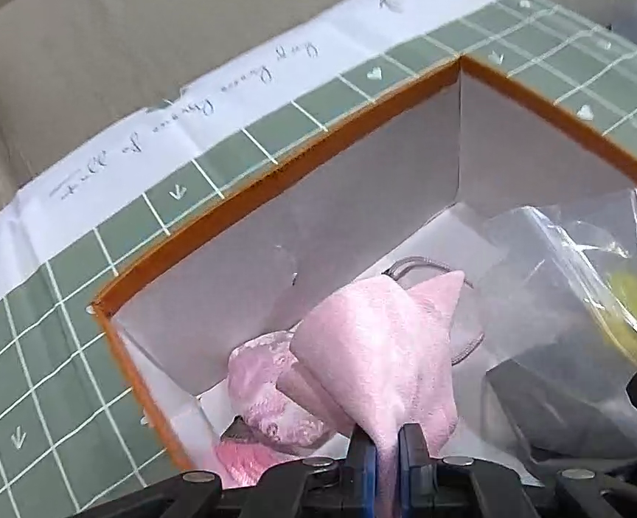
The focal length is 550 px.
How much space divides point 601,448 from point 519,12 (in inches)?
16.44

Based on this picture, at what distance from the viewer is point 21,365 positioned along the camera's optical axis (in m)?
0.336

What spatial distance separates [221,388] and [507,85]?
8.35 inches

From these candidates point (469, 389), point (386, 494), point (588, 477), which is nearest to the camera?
point (588, 477)

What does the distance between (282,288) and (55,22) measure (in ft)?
1.926

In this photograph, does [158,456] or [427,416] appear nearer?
[427,416]

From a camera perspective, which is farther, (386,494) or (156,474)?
(156,474)

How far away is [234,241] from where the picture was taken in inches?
9.31

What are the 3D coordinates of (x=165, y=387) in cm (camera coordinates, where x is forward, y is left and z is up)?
(24.6, 7.3, -5.8)

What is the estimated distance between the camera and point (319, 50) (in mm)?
468

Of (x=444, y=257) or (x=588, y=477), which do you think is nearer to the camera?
(x=588, y=477)

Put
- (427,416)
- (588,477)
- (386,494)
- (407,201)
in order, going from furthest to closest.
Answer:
(407,201)
(427,416)
(386,494)
(588,477)

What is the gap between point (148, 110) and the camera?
1.557ft

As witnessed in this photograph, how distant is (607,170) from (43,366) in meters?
0.349

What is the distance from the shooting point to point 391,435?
121 mm

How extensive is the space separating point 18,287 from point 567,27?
1.676 feet

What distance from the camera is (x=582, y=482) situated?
0.082m

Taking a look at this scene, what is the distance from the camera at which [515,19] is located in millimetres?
452

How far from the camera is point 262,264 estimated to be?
25.7cm

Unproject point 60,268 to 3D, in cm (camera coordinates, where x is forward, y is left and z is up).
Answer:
(37.8, 19.3, -0.4)

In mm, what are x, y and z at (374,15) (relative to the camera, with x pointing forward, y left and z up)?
(490, -47, 234)

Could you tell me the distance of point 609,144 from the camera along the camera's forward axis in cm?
20.4

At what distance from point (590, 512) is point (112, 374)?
0.301 meters
